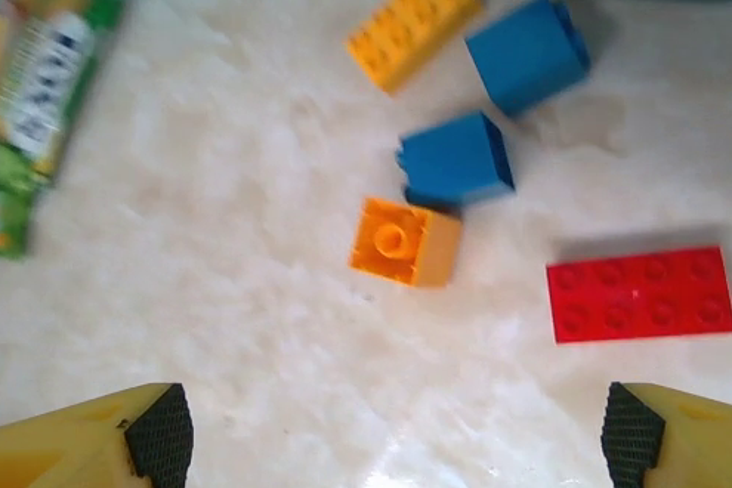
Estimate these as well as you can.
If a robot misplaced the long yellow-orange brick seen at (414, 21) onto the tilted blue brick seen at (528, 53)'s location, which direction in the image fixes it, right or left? left
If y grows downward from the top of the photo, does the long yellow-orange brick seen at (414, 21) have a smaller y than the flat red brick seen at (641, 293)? yes
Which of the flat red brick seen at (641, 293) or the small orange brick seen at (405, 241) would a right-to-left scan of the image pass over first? the flat red brick
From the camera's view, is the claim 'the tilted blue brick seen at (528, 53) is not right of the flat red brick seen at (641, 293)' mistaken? no
